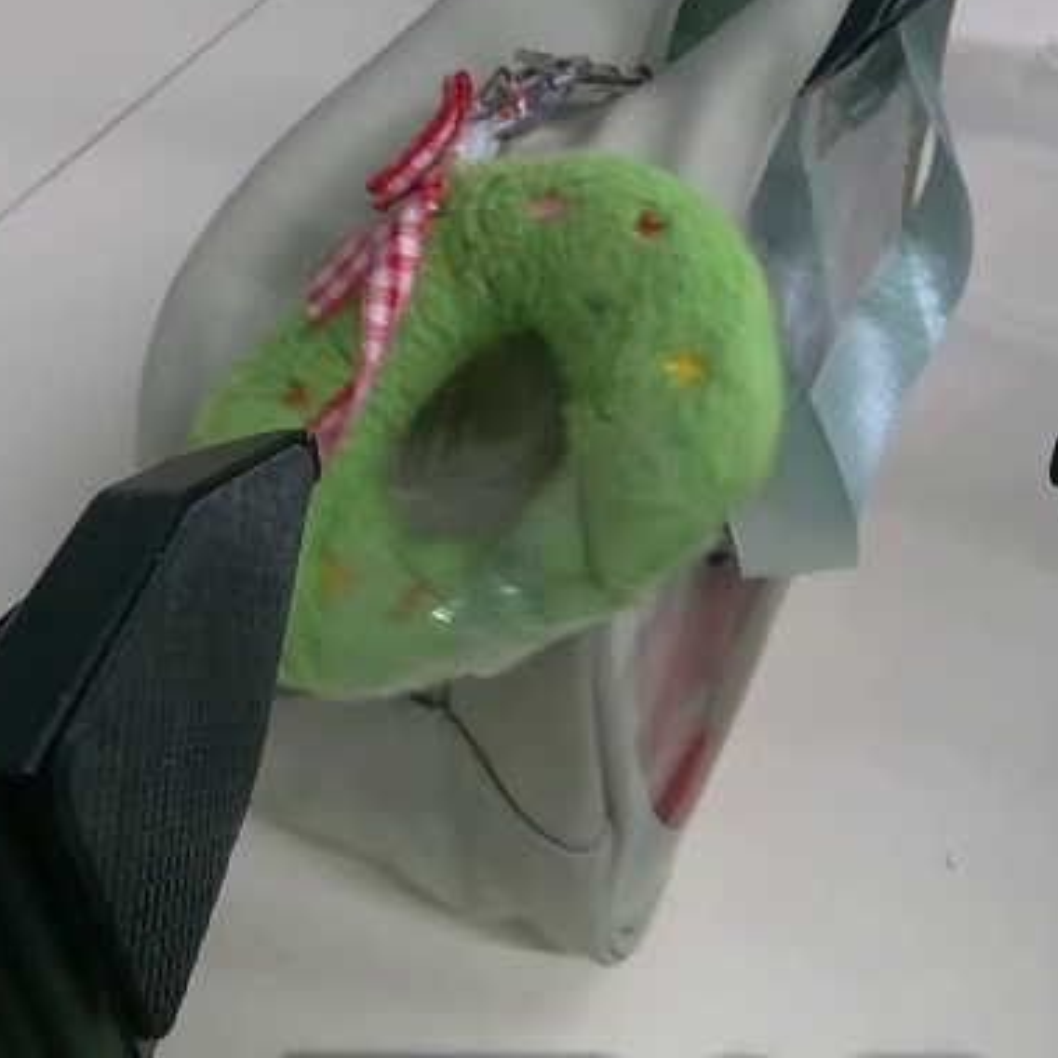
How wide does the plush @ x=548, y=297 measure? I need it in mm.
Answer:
Around 45 millimetres, I'd say.
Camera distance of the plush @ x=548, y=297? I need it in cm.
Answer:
The camera is 12.8 centimetres from the plush @ x=548, y=297.
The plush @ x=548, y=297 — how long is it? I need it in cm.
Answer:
close to 6.5 centimetres
